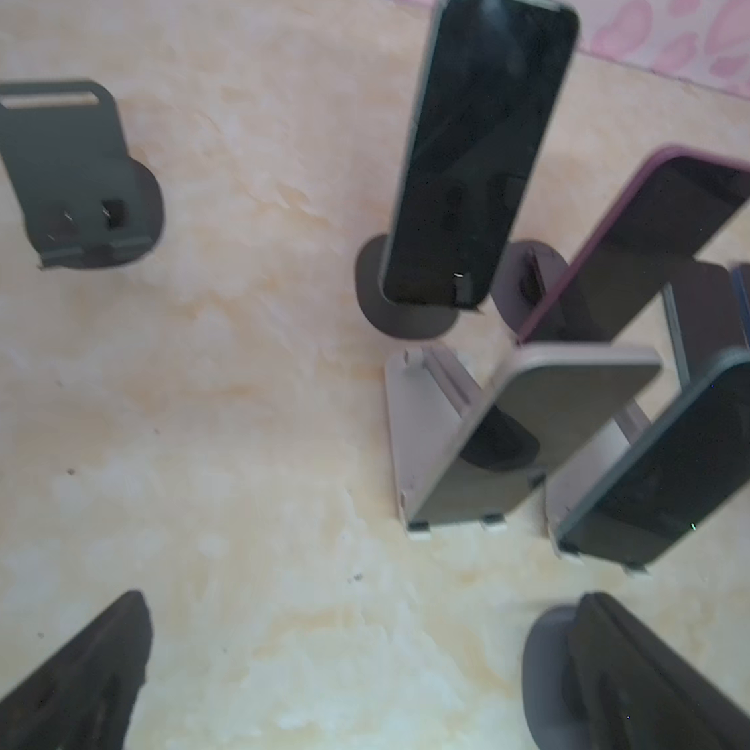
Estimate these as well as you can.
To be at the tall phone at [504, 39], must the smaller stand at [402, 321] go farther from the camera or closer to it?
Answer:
closer
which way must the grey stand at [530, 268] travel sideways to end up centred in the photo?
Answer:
left
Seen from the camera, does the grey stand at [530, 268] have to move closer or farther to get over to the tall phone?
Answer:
closer
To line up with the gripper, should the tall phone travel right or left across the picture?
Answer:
left
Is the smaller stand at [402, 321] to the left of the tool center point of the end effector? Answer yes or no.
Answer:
no
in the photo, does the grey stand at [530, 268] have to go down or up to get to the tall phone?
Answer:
up
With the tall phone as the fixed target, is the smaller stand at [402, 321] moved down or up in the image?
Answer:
up
